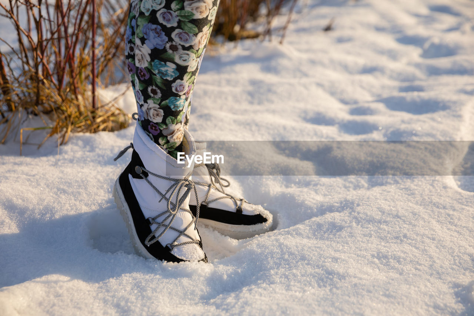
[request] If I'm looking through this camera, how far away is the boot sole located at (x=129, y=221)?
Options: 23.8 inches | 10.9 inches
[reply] 23.8 inches
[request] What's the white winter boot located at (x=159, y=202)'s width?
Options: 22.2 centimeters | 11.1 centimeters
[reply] 11.1 centimeters
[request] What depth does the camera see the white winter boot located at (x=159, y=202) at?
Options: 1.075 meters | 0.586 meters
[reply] 0.586 meters
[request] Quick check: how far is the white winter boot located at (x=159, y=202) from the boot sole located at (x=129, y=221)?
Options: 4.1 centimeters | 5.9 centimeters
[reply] 5.9 centimeters
